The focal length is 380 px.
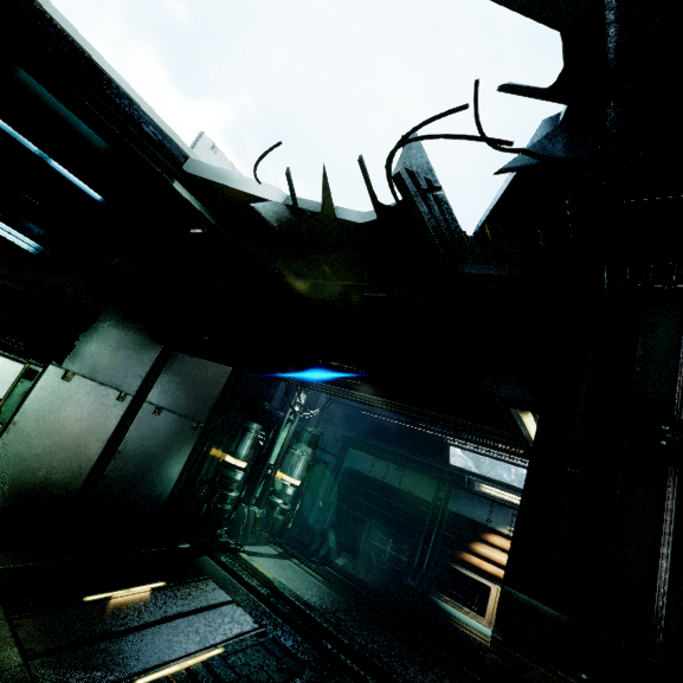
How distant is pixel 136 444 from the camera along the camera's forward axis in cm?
736

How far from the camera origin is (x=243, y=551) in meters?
8.14

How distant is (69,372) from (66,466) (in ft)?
5.46

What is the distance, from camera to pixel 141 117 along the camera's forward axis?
2.74 metres

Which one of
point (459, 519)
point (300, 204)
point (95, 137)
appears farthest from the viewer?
point (459, 519)

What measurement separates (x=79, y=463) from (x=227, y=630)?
3.82m

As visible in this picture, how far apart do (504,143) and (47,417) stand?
748 centimetres

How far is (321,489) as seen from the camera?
12285 millimetres

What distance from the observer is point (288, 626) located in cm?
576

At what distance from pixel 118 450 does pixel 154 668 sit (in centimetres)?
393

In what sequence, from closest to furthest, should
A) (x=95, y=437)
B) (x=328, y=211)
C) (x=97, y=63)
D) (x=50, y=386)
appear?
(x=328, y=211) < (x=97, y=63) < (x=50, y=386) < (x=95, y=437)

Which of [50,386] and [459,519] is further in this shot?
[459,519]

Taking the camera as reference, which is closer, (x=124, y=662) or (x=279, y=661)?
(x=124, y=662)

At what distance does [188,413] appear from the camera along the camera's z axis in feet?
26.8

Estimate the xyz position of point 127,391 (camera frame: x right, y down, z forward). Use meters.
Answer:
(-4.08, 0.94, 7.09)

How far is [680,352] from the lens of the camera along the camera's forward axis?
167cm

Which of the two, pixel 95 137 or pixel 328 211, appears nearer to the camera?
pixel 328 211

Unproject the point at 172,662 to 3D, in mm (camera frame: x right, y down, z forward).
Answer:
(-1947, 3672, 4378)

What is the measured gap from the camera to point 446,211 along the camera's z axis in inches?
83.5

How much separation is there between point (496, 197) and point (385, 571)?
10.6m

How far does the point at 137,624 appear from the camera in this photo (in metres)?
4.79

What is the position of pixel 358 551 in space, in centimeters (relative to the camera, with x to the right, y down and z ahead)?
(46, 598, 1103)

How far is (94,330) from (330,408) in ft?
26.0
